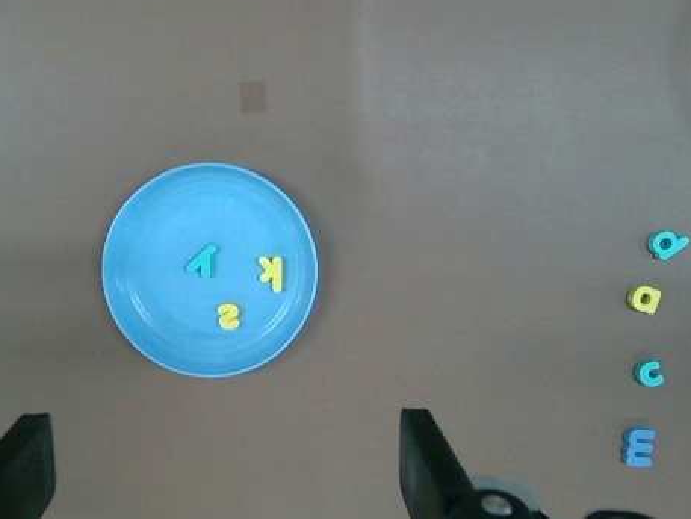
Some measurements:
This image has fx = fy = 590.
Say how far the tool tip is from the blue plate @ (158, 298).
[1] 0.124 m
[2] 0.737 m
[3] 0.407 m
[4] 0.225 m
3

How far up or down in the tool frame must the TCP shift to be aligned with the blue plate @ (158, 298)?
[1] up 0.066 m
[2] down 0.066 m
2

